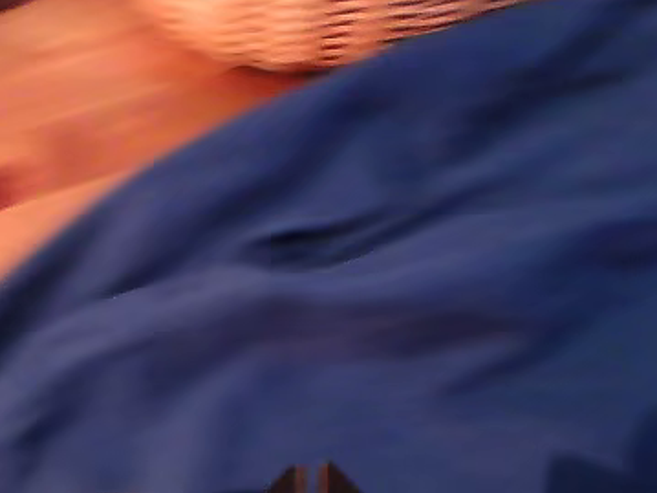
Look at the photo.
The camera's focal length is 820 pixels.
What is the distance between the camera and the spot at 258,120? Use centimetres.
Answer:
37.0
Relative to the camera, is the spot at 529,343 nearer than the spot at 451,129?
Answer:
Yes.
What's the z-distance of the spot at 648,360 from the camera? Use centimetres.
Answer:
35.2
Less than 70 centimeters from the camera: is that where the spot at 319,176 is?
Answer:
Yes.
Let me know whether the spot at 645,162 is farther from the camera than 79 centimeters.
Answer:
No.
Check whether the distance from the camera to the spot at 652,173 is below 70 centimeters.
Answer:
Yes.
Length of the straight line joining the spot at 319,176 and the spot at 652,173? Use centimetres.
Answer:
14.0
